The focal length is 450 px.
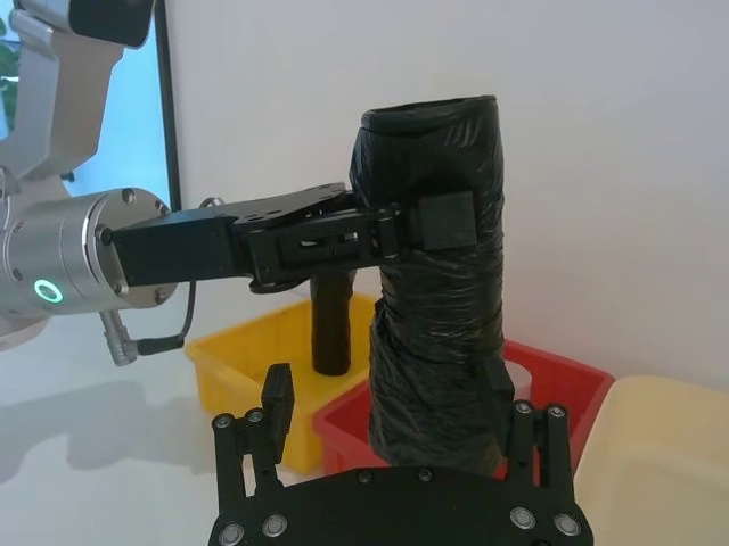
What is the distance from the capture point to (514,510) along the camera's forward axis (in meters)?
0.102

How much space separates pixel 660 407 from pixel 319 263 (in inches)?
16.41

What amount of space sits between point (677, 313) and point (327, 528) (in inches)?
19.09

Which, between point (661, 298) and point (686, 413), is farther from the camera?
point (661, 298)

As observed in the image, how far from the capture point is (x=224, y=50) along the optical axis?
0.794 m

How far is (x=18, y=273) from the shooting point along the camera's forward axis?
0.645 feet

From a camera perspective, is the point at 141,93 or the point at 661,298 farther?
the point at 141,93

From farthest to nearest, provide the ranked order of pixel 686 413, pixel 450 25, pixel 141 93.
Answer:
pixel 141 93
pixel 450 25
pixel 686 413

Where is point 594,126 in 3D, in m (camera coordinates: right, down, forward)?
(0.239, -0.152, 0.466)

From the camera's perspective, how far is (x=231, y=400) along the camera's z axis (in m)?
0.424

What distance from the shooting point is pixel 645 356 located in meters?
0.483

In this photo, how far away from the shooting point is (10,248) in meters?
0.197

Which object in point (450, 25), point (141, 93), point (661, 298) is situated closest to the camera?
point (661, 298)

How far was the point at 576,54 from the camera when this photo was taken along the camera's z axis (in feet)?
1.525

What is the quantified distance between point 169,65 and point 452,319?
3.141ft

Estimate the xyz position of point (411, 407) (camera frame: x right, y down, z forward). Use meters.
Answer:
(0.020, 0.057, 0.189)

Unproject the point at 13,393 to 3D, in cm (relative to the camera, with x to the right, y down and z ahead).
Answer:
(-38.5, 13.2, 48.7)

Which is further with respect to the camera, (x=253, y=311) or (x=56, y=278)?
(x=253, y=311)

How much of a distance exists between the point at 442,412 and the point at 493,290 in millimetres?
55

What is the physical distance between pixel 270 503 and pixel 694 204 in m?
0.484

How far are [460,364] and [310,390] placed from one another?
0.356m

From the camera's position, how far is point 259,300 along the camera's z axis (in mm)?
748

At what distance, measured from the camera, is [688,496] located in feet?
1.249
